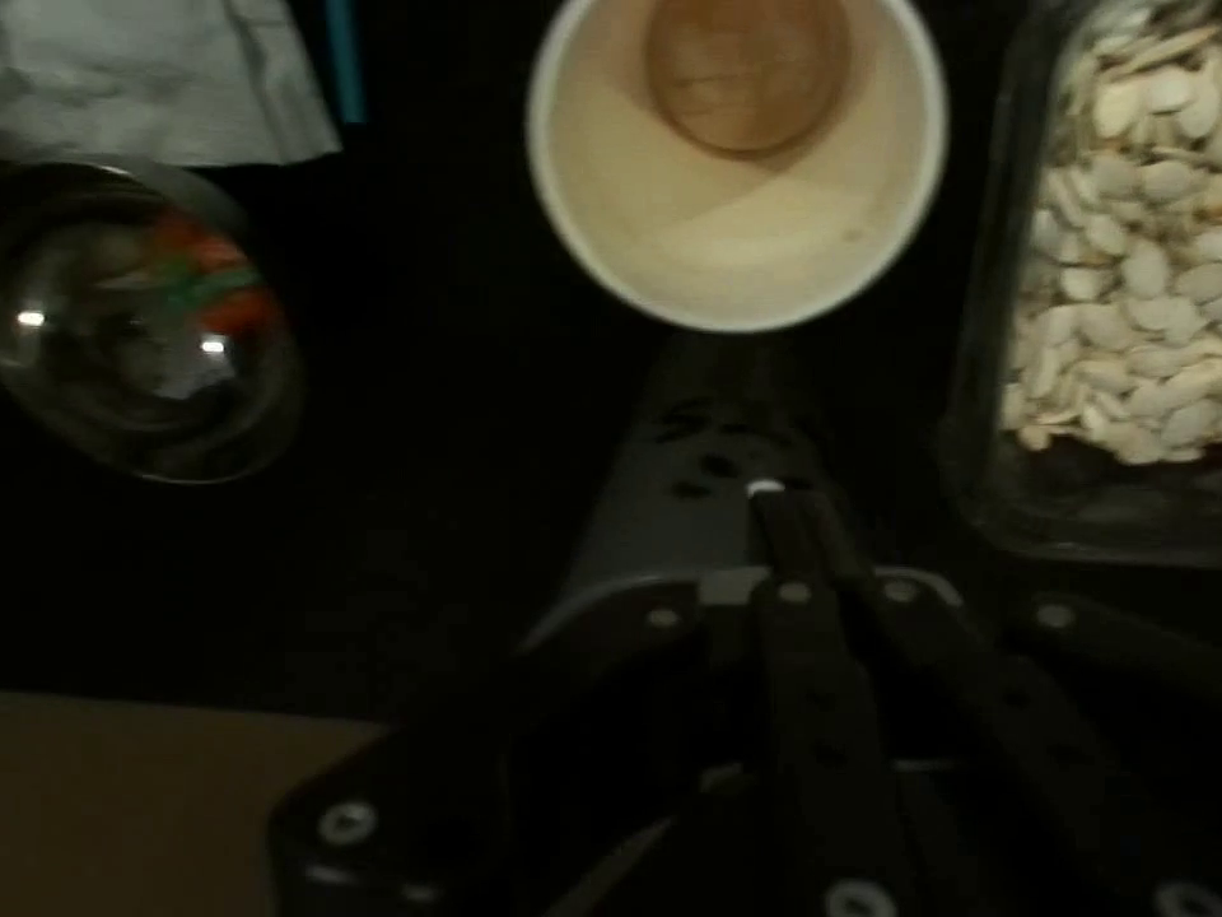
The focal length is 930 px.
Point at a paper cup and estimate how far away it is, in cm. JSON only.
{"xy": [732, 243], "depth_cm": 25.6}
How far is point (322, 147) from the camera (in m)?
0.331
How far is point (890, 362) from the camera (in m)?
0.348
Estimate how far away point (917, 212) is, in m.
0.205
